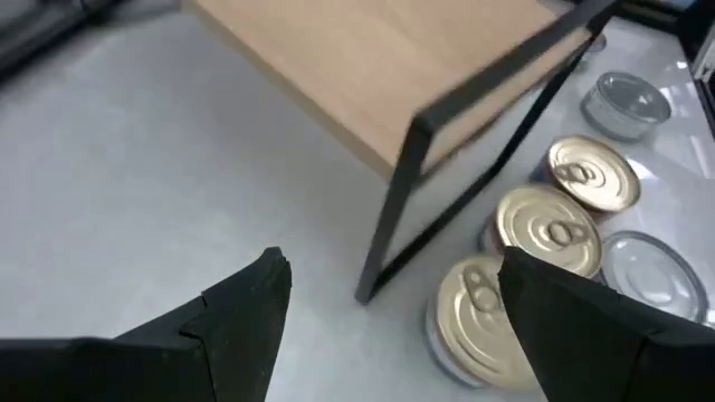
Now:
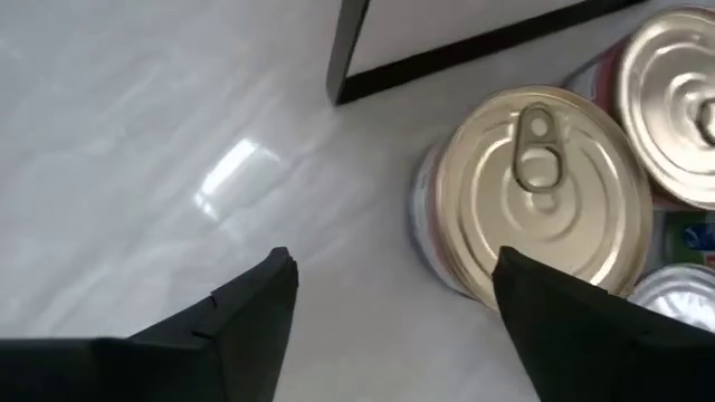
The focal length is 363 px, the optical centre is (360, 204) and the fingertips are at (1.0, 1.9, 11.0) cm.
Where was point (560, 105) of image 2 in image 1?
[482, 261]
